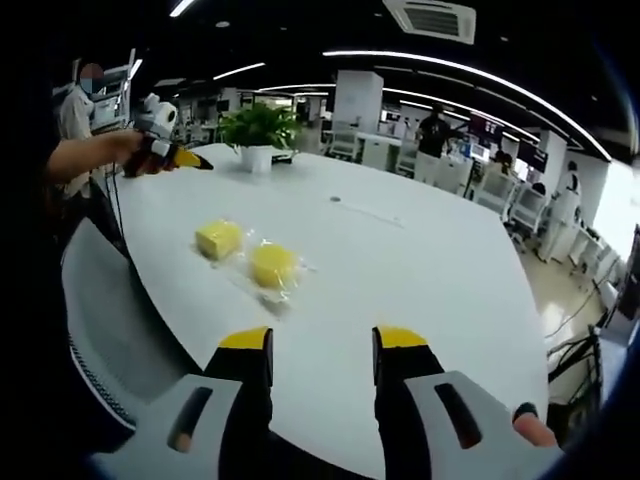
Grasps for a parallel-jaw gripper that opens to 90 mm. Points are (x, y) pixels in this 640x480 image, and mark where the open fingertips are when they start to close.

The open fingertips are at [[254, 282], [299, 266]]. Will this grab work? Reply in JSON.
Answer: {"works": true}

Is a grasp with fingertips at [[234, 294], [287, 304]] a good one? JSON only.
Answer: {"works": false, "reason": "slips"}

